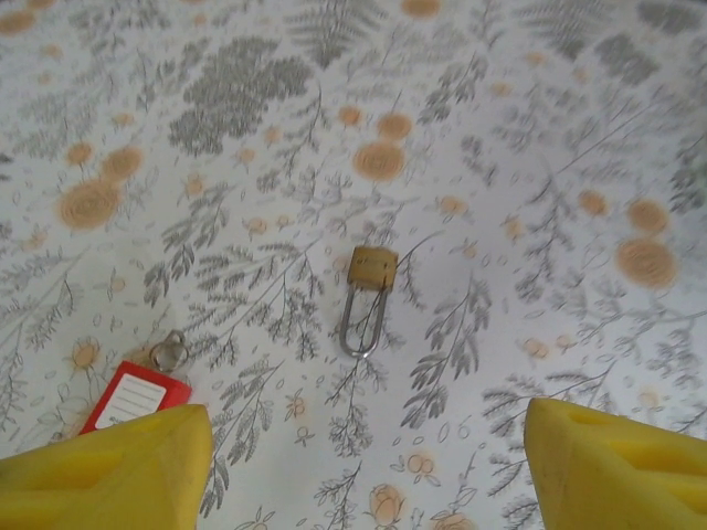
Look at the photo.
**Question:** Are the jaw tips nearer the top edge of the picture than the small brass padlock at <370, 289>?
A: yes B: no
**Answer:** B

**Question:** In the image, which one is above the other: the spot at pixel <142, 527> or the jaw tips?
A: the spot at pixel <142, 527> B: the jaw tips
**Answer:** B

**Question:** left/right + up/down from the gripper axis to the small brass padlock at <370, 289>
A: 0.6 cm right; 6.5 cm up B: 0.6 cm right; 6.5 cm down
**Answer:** B

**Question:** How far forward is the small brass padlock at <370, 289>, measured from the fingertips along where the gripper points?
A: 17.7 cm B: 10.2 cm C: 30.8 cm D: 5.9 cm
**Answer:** A

